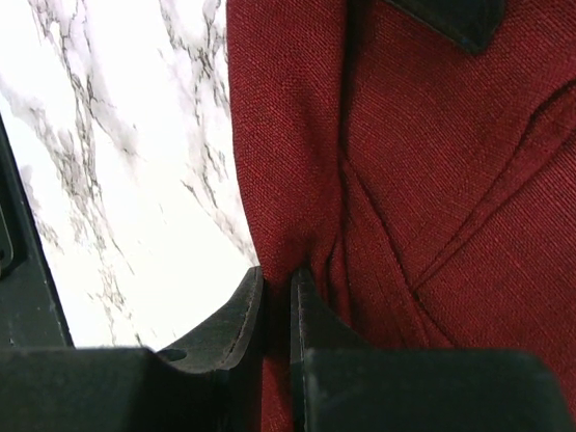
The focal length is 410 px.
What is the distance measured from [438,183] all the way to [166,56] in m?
0.148

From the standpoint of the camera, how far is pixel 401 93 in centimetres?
13.2

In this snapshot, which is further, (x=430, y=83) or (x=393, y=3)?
(x=430, y=83)

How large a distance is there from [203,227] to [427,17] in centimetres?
13.1

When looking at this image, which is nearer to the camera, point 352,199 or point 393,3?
point 393,3

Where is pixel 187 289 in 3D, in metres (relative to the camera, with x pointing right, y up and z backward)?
(-0.050, -0.037, -0.204)

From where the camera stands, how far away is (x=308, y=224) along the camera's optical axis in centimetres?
13.6

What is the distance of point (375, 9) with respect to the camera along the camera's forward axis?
0.135 metres

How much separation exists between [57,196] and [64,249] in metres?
0.035

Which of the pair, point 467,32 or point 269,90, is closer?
point 467,32

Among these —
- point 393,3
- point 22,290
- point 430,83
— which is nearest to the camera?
point 393,3

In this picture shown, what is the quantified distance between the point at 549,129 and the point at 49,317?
30.6 cm

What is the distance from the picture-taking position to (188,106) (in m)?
0.196

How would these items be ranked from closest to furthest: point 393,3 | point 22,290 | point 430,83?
1. point 393,3
2. point 430,83
3. point 22,290

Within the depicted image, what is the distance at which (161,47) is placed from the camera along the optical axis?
0.671 ft

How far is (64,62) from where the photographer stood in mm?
253

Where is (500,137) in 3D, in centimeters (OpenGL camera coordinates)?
(6.1, 2.3, -11.6)

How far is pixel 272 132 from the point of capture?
13.3 centimetres

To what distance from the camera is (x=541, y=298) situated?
0.374 ft

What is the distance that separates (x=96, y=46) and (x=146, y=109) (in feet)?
0.194

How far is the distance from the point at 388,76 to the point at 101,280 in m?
0.201

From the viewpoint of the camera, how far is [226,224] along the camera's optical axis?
0.187 meters

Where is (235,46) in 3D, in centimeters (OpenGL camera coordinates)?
(-1.8, 5.8, -14.0)
